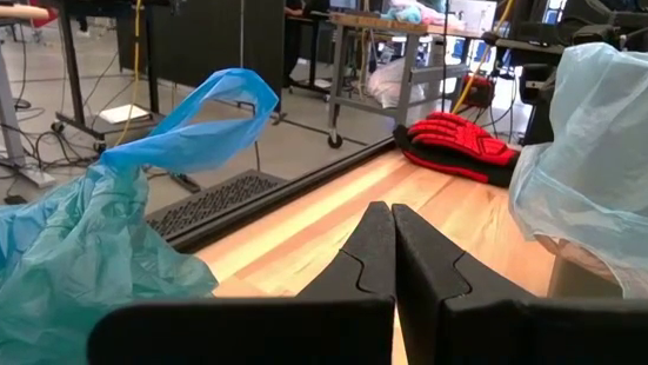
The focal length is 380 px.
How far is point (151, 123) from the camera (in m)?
2.62
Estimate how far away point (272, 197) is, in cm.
46.4
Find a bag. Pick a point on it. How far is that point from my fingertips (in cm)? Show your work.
Where the fingertips would meet: pixel (397, 224), depth ≈ 11.0 cm
Bag: pixel (623, 188), depth ≈ 19.1 cm
Ahead = object depth - fingertip depth = 19.1 - 11.0 = 8.1 cm
Right of the fingertips ≈ 12.2 cm
Down from the fingertips ≈ -0.3 cm
Total distance = √(ahead² + right² + down²) = √(8.1² + 12.2² + (-0.3)²) = 14.6 cm
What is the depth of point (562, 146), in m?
0.21
